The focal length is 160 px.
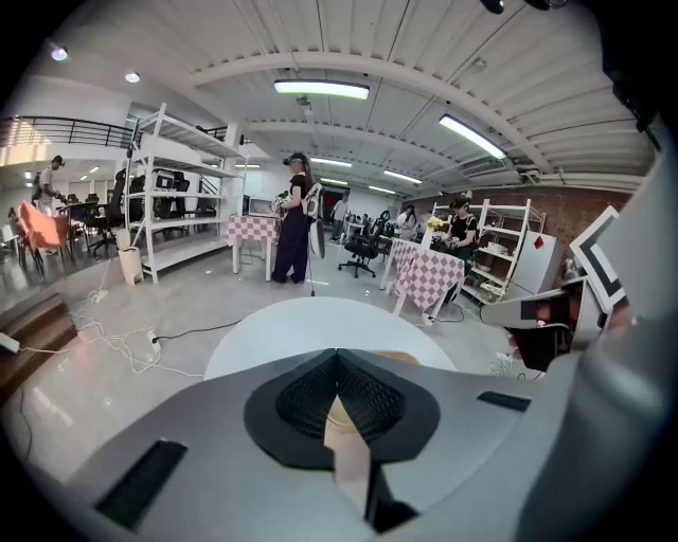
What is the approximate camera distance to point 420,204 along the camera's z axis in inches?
199.47

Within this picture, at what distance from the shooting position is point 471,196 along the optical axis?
267.9 cm

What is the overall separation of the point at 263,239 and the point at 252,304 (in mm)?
746

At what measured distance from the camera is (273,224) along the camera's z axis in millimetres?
1638

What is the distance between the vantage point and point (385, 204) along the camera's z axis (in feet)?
16.637

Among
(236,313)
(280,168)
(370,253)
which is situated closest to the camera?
(236,313)

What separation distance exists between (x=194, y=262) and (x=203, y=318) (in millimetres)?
1474

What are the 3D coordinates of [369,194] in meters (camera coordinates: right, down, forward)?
(1.160, -2.828, 5.032)

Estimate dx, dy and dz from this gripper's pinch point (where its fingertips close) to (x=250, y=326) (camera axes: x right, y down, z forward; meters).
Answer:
(-0.197, 0.059, 0.213)

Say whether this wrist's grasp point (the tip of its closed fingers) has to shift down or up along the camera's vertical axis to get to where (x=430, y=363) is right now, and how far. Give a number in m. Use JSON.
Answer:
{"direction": "down", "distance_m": 0.138}

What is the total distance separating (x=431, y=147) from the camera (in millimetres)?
2556

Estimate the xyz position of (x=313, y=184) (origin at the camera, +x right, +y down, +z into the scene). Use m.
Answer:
(-0.244, -1.010, 1.594)

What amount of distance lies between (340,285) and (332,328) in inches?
71.58

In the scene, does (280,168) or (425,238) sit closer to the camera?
(425,238)

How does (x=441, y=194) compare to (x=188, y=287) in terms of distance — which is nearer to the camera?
(x=188, y=287)

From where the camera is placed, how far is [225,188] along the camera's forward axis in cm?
264.2

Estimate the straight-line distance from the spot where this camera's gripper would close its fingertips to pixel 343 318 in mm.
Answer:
316

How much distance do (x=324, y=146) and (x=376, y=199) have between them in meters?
2.395

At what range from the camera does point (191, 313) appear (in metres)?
1.050

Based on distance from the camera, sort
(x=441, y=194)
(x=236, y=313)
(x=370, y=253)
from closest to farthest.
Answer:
(x=236, y=313)
(x=370, y=253)
(x=441, y=194)

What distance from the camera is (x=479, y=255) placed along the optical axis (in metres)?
2.643

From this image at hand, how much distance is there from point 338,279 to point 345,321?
195.3 cm

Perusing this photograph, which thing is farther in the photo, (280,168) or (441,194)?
(280,168)

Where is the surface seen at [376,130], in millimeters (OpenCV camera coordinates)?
(853, -3021, 2553)

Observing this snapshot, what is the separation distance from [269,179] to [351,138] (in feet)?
10.021

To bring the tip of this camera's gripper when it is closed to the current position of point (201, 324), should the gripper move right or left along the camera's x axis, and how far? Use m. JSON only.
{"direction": "left", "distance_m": 1.042}

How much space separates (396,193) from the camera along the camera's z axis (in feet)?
15.924
